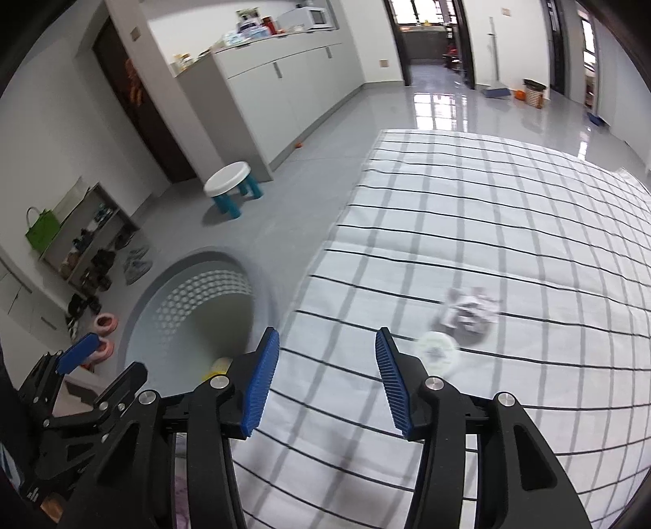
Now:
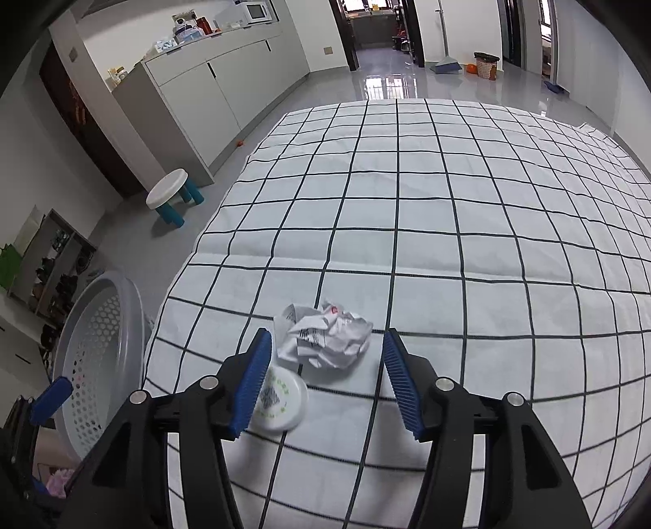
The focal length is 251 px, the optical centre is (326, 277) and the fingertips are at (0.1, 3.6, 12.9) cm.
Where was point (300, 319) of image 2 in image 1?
[458, 298]
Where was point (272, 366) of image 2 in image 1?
[434, 332]
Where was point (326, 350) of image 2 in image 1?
[478, 319]
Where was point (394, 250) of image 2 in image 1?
[502, 261]
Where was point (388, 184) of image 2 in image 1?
[491, 212]
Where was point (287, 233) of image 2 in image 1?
[422, 237]
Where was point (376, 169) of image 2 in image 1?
[480, 198]
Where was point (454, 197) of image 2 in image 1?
[535, 228]
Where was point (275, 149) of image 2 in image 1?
[388, 163]
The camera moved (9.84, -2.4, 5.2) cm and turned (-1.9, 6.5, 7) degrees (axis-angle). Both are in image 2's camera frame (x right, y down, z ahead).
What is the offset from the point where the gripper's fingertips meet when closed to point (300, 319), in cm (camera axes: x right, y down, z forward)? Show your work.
In image 1: (458, 298)
Lens distortion: too large to triangulate
Depth ~ 13.8 cm
Right of the camera = (x - centre x) * depth / focal length = (300 - 326) * 13.8 / 251 = -1.4 cm
Down from the camera = (y - centre y) * depth / focal length = (319 - 277) * 13.8 / 251 = 2.3 cm
From the fingertips = (right, down, depth) - fingertips = (-1.4, 2.3, 13.8) - (0.1, 3.6, 12.9) = (-1.5, -1.3, 0.9) cm
Between the fingers? maybe
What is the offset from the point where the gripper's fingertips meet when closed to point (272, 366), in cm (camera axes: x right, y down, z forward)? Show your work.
In image 1: (434, 332)
Lens distortion: too large to triangulate
Depth ~ 13.6 cm
Right of the camera ~ -3.1 cm
Down from the camera ~ 5.1 cm
From the fingertips = (right, down, depth) - fingertips = (-3.1, 5.1, 13.6) - (0.1, 3.6, 12.9) = (-3.2, 1.5, 0.7) cm
Between the fingers? maybe
